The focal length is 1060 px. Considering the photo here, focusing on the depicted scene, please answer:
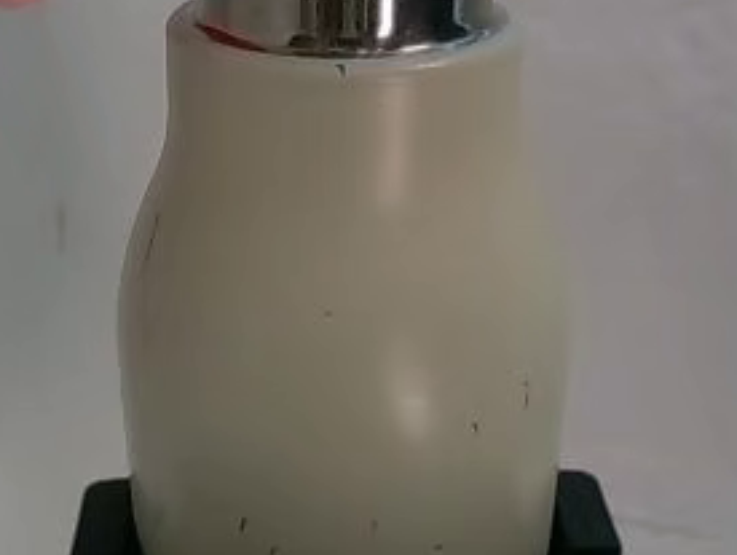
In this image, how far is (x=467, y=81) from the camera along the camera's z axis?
121 millimetres

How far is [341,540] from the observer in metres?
0.139

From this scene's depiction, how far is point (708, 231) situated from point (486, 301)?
0.465 m

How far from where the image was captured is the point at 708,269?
22.31 inches

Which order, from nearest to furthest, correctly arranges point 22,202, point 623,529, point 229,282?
1. point 229,282
2. point 22,202
3. point 623,529

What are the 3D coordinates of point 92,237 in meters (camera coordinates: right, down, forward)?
(-0.111, -0.016, 0.418)

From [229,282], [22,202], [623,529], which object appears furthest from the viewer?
[623,529]

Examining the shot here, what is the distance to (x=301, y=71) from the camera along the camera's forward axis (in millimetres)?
116

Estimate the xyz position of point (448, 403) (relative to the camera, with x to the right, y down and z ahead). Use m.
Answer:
(0.010, 0.015, 0.133)

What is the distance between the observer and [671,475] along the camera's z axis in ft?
1.860

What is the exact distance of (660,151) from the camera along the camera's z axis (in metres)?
0.569

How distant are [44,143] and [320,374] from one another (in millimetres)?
261

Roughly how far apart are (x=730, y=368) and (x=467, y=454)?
46.2 centimetres

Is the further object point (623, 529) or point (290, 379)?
point (623, 529)

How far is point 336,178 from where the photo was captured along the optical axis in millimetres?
121

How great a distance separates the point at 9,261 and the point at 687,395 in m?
0.368

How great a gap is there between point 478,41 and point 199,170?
0.121ft

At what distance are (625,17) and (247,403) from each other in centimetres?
49.0

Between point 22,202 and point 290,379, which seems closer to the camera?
point 290,379

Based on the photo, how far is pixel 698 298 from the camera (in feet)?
1.860

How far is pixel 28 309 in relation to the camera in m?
0.357

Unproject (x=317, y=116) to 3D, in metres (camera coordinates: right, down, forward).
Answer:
(-0.006, -0.018, 0.118)
